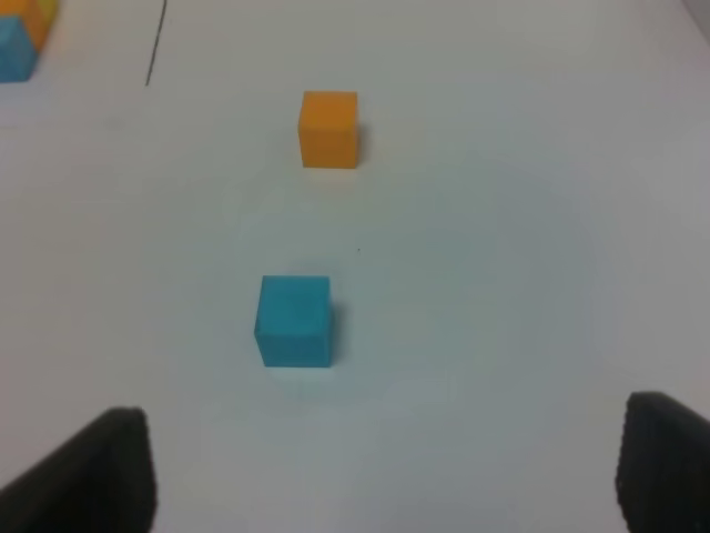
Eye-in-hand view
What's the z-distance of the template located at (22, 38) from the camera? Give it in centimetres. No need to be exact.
58 cm
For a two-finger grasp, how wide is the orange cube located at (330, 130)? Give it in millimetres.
42 mm
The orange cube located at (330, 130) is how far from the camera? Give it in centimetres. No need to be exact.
47 cm
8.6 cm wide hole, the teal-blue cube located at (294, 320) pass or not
yes
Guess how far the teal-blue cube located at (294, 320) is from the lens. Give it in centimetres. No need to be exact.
37 cm
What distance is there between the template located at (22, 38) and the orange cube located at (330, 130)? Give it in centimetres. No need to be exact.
30 cm
